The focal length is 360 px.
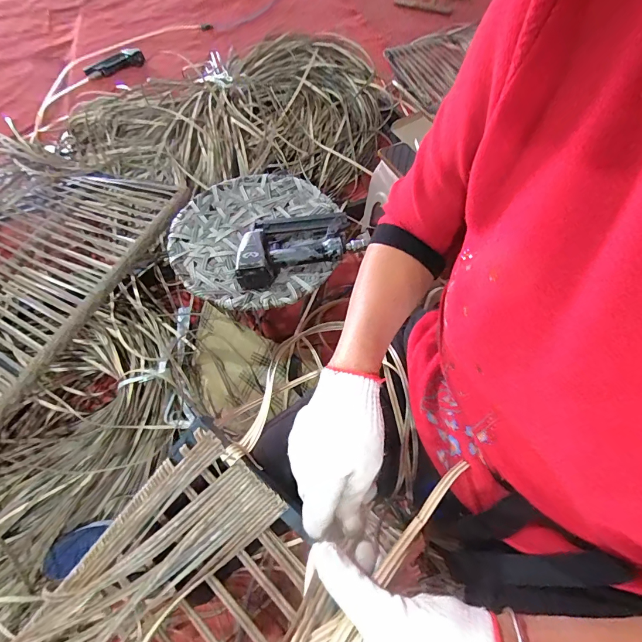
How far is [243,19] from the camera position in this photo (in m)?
2.05

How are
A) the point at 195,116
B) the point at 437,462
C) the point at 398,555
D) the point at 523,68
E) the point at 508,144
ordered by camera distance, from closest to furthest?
the point at 523,68
the point at 508,144
the point at 398,555
the point at 437,462
the point at 195,116

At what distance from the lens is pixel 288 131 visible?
3.529ft

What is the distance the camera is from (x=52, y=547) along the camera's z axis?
2.184 feet

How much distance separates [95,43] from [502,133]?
8.248 feet

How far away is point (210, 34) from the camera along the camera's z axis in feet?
6.13

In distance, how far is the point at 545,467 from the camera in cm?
25.2

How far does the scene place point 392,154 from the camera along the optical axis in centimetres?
76.2

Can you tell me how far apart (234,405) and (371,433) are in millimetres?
593

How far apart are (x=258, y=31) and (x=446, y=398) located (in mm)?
2354

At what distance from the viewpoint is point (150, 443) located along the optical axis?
0.76m

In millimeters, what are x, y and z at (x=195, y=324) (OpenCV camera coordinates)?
(-315, 8, 912)

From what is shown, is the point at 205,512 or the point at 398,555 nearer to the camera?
the point at 398,555

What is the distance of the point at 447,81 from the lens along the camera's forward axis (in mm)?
1481

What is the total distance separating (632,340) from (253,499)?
1.045 ft

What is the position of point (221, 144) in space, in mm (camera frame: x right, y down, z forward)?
(-277, -493, 1015)

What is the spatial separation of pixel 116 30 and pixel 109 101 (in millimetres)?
1347

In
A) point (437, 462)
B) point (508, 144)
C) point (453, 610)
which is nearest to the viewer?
point (508, 144)

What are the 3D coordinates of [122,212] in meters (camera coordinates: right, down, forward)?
(-0.508, -0.278, 0.930)

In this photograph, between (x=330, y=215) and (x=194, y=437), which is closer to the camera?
(x=194, y=437)

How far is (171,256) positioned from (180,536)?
0.52 m

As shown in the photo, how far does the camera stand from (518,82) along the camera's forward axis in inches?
7.23

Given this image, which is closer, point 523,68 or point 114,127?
point 523,68
